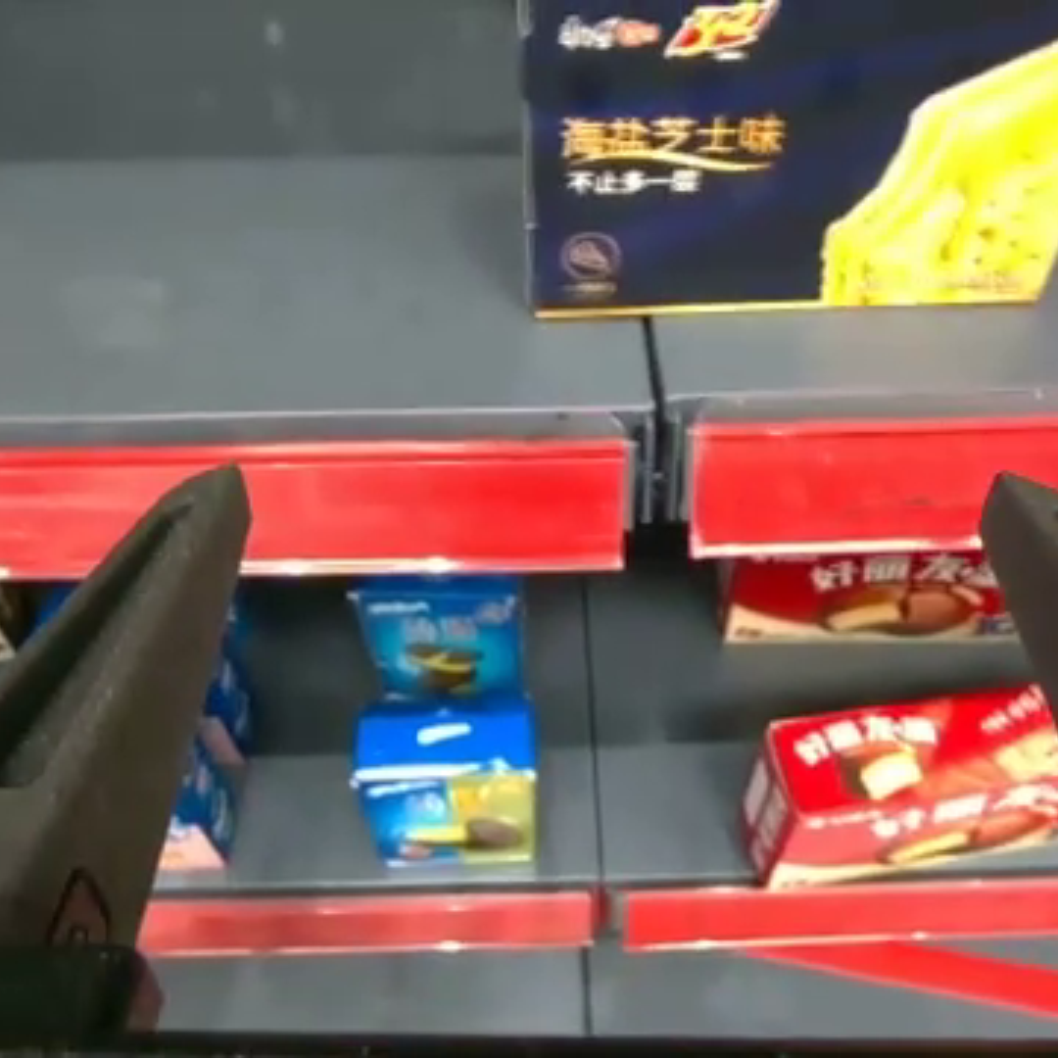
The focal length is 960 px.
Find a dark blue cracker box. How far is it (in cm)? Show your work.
Location: (445, 777)
Endpoints: (354, 784), (533, 779)
Size in the image = sqrt((533 - 354)**2 + (784 - 779)**2) = 179 px
Actual size ~ 9.6 cm
Depth = focal length * actual size / size in the image = 960 * 9.6 / 179 = 51.5 cm
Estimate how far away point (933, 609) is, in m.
0.675
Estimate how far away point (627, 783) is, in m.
0.629
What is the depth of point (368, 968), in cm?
82.4
